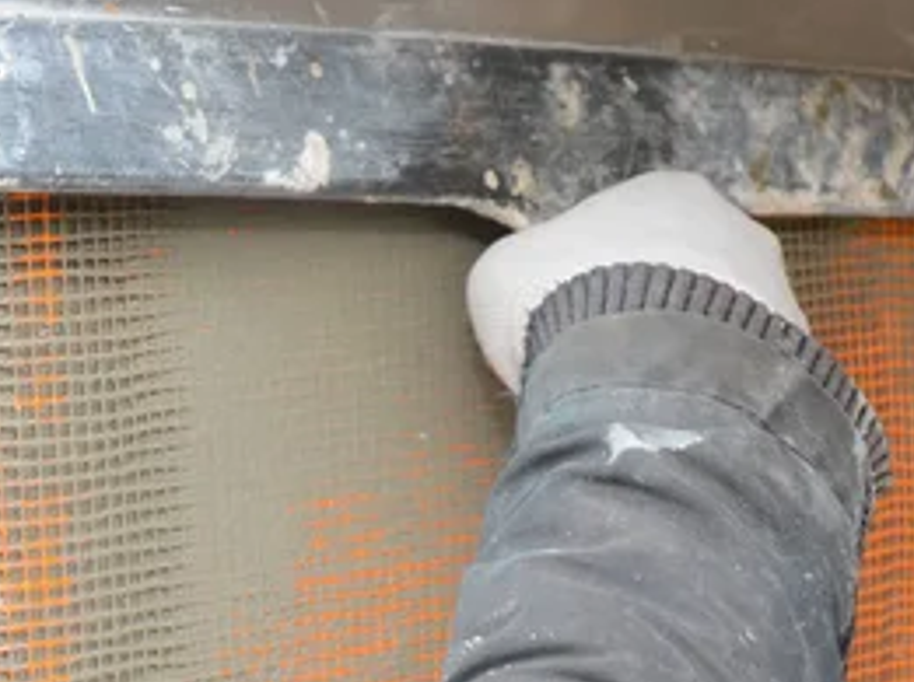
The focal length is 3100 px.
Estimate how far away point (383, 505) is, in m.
0.957
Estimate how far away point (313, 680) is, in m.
0.937
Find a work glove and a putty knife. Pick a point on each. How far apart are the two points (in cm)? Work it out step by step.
Work glove: at (621, 239), depth ≈ 94.4 cm
Putty knife: at (435, 29), depth ≈ 94.5 cm
Difference across the image ≈ 8.6 cm
Depth difference = 94.5 - 94.4 = 0.1 cm
Total distance = √(difference across the image² + depth difference²) = √(8.6² + 0.1²) = 8.6 cm
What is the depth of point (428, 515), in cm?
96.8
